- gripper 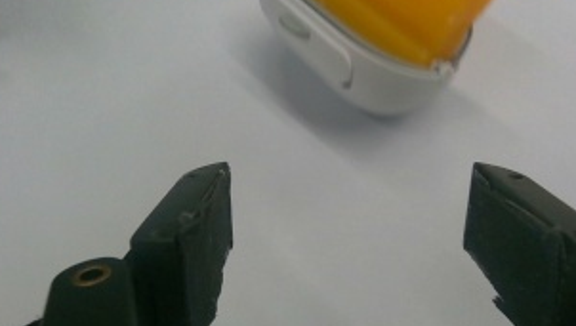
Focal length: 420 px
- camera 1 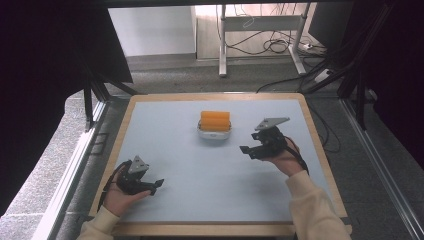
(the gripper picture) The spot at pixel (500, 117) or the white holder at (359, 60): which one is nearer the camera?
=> the white holder at (359, 60)
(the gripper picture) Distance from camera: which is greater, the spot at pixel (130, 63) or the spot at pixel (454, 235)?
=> the spot at pixel (130, 63)
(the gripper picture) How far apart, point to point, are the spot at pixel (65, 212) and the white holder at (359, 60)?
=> 17.9 cm
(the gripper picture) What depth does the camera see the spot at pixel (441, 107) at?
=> 25.1 cm
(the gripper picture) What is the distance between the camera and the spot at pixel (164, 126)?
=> 25.9 cm
